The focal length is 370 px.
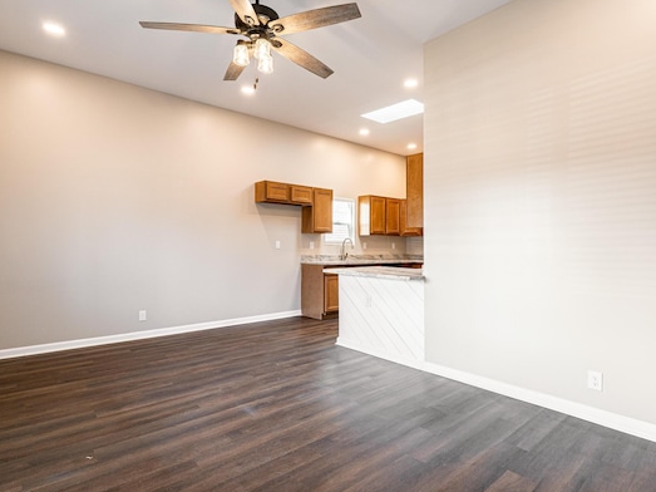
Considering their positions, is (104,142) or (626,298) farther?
(104,142)

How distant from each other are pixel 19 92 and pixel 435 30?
170 inches

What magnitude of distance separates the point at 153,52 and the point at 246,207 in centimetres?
237

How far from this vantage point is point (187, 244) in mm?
5117

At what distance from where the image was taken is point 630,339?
7.69 ft

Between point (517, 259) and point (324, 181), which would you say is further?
point (324, 181)

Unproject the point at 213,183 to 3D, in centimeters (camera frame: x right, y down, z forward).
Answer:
(-165, -89, 539)

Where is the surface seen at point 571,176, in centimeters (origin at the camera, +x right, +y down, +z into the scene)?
(171, -49, 261)

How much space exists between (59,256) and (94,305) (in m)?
0.67

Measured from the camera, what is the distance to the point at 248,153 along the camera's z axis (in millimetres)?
5782

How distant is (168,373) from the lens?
134 inches

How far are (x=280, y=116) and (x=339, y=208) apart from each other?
6.81 ft

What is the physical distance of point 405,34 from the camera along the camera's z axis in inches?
139

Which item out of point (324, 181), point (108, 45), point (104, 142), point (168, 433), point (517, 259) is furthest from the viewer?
point (324, 181)

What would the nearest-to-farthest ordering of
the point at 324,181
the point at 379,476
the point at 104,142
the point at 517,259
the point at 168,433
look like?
the point at 379,476, the point at 168,433, the point at 517,259, the point at 104,142, the point at 324,181

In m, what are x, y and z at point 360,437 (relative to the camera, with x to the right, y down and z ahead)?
(0.20, 1.18, 2.25)

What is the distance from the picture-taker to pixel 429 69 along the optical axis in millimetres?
3569

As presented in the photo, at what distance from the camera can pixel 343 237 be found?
7.13 meters

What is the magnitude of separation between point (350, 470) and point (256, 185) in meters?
4.61

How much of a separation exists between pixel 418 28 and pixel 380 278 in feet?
7.81

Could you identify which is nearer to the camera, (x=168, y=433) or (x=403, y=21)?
(x=168, y=433)

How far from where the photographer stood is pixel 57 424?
242cm

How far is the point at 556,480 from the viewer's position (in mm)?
1839
